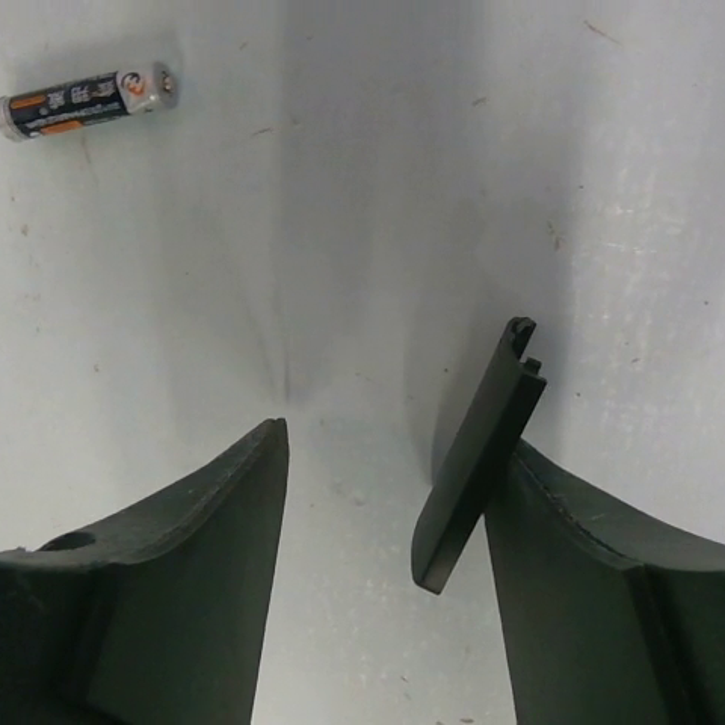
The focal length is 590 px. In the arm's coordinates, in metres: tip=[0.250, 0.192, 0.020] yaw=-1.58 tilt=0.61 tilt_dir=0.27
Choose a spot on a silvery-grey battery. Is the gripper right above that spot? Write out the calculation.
Silvery-grey battery: pixel (142, 89)
Where the gripper would land: (387, 420)
Error right in the image ≈ -0.052 m
Error up in the image ≈ 0.081 m
Image right, in the arm's axes = (cos(yaw), sin(yaw)) = (cos(-1.58), sin(-1.58)) = (-0.009, -1.000)
Image up, in the arm's axes = (-sin(yaw), cos(yaw)) = (1.000, -0.009)
Move = error right × image right + error up × image up = -0.052 × (-0.009, -1.000) + 0.081 × (1.000, -0.009) = (0.081, 0.051) m
New position = tip + move = (0.250, 0.192) + (0.081, 0.051) = (0.331, 0.243) m
Length of the move = √(0.081² + 0.051²) = 0.096 m
Lined up (within 0.02 m)? 0.096 ≥ 0.02, so no
